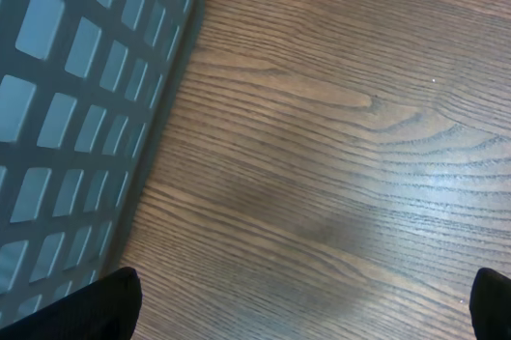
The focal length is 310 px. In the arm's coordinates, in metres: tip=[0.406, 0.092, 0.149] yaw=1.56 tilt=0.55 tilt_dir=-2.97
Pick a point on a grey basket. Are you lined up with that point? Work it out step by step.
Grey basket: pixel (90, 54)
Spot straight below the gripper: (320, 233)
Gap right in the picture: about -0.108 m
Gap up in the picture: about 0.095 m
Picture right, in the arm's axes = (cos(yaw), sin(yaw)) = (cos(1.56), sin(1.56)) = (0.011, 1.000)
Picture up, in the arm's axes = (-sin(yaw), cos(yaw)) = (-1.000, 0.011)
Move = gap right * picture right + gap up * picture up = -0.108 * (0.011, 1.000) + 0.095 * (-1.000, 0.011) = (-0.096, -0.107) m
New position = tip + move = (0.406, 0.092) + (-0.096, -0.107) = (0.310, -0.015) m
Distance to move = sqrt((-0.096)^2 + (-0.107)^2) = 0.144 m
Lined up (within 0.02 m)? 0.144 >= 0.02, so no
